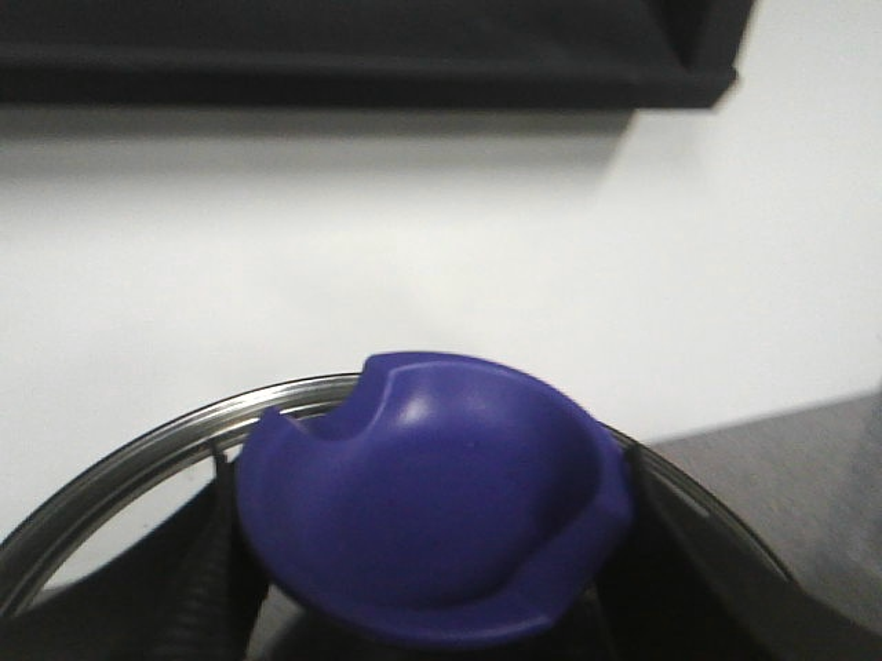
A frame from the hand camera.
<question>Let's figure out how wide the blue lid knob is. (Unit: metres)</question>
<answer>0.055 m</answer>
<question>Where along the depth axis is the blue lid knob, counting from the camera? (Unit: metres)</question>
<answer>0.110 m</answer>
